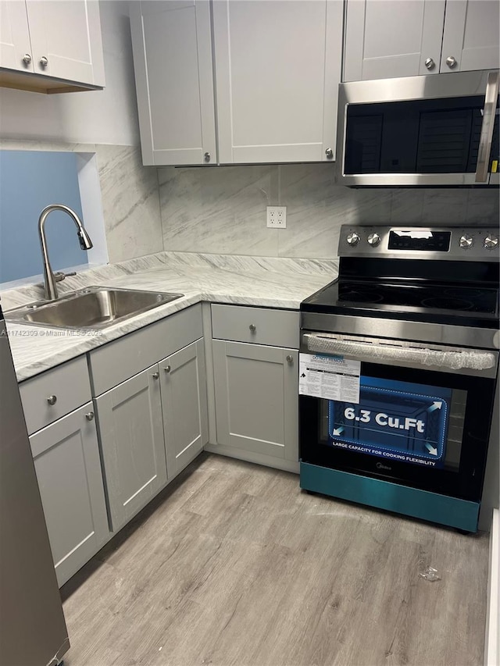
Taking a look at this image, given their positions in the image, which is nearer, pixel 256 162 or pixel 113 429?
pixel 113 429

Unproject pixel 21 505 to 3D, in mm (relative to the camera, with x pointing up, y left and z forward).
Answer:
(-430, 570, 1227)

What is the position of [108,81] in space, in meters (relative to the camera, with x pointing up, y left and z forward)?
(1.24, 0.70, 2.43)

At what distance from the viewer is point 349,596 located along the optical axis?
5.60 feet

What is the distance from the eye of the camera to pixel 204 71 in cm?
223

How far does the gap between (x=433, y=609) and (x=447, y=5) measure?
2.10 meters

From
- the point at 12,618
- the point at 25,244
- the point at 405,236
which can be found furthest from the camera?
the point at 25,244

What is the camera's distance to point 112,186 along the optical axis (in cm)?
251

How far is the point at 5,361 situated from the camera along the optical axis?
1.13m

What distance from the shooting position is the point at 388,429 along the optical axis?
195 centimetres

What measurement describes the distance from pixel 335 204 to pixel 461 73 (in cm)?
82

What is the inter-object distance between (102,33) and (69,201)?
1.12 meters

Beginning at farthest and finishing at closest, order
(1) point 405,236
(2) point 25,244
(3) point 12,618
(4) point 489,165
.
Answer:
(2) point 25,244
(1) point 405,236
(4) point 489,165
(3) point 12,618

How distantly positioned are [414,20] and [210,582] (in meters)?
2.19

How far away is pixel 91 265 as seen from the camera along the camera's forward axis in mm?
2484

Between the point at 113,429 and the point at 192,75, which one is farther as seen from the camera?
the point at 192,75

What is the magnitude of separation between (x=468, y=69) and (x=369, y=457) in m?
1.51

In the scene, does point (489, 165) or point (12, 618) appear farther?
point (489, 165)

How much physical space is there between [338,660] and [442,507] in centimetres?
74

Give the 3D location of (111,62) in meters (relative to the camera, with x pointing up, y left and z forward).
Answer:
(1.33, 0.68, 2.42)

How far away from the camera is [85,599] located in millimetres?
1719

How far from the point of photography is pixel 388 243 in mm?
2213

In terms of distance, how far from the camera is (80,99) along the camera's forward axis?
7.53ft
